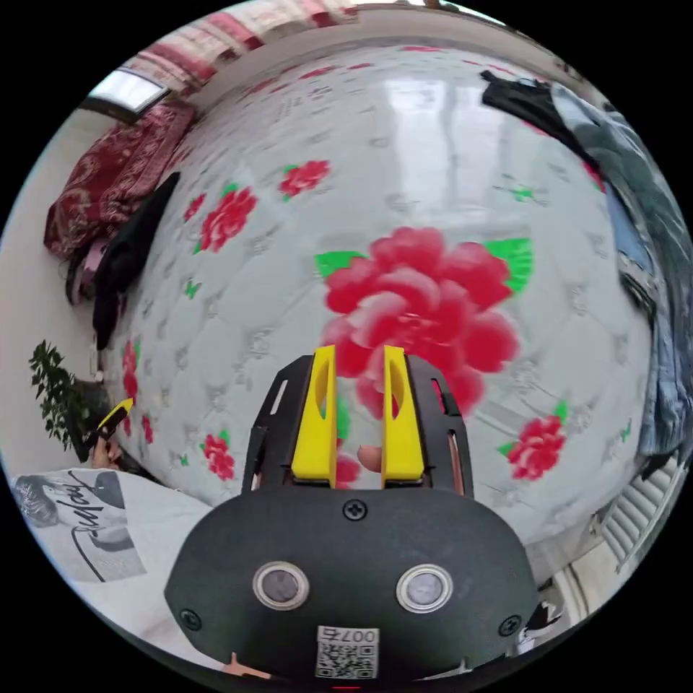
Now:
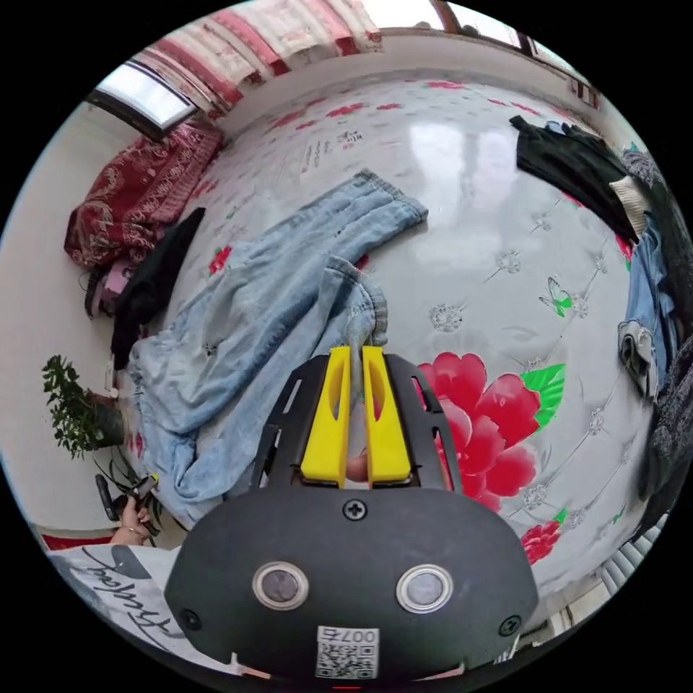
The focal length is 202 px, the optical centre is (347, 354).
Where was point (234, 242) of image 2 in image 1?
[208, 188]
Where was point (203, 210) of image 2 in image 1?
[178, 174]
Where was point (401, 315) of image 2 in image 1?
[357, 206]
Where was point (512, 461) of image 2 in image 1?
[488, 330]
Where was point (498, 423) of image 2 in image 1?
[464, 288]
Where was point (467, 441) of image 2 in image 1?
[433, 307]
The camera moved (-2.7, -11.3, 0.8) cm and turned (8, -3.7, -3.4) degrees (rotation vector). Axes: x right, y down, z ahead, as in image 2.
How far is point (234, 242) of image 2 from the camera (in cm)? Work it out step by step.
Match in image 1: (208, 188)
Lens distortion: too large to triangulate
Depth ≈ 40.9 cm
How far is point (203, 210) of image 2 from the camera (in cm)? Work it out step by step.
Match in image 1: (178, 174)
Lens distortion: too large to triangulate
Depth ≈ 53.4 cm
